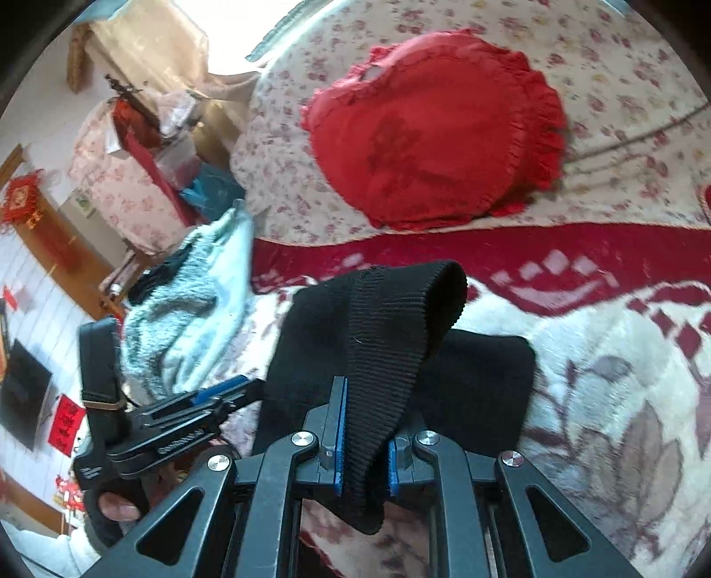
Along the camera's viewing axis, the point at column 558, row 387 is 14cm out.
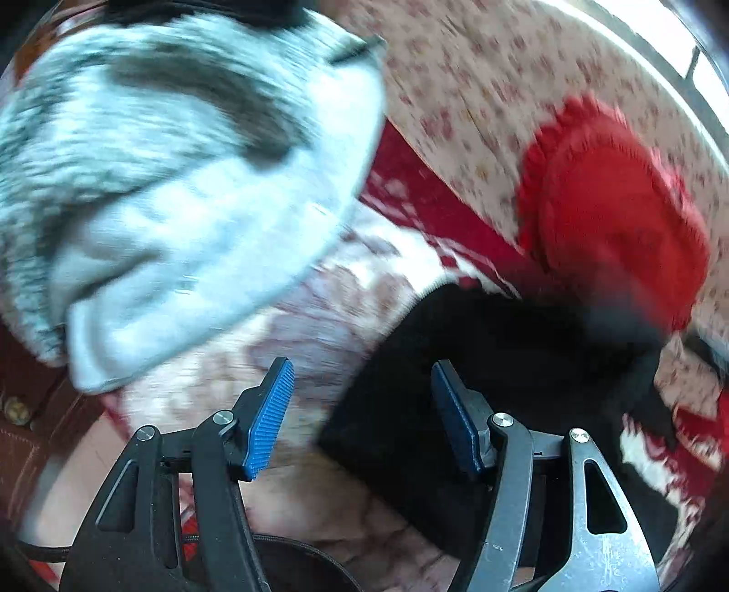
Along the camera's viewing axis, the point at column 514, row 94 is 36cm out.
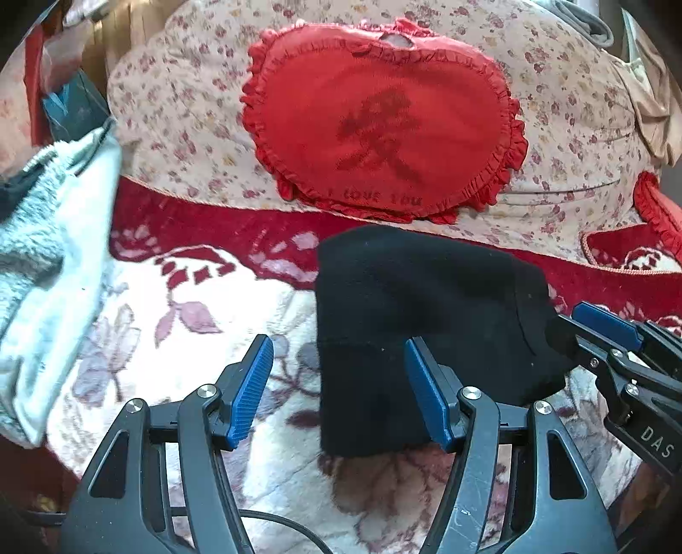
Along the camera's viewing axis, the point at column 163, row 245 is 30cm out.
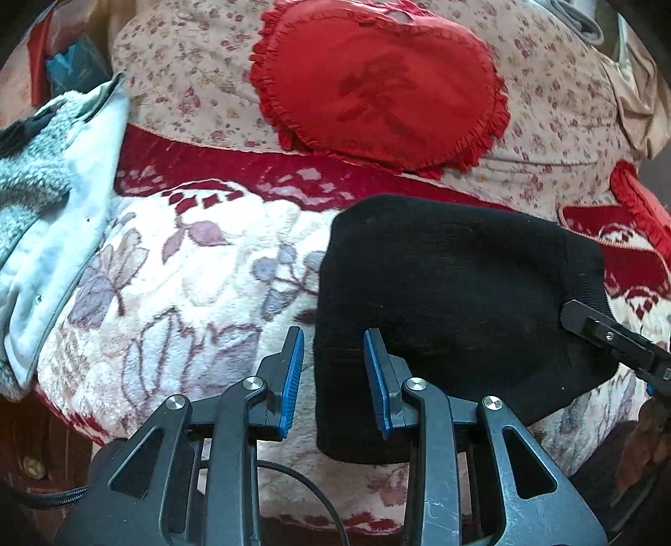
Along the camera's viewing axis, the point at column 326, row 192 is 28cm out.
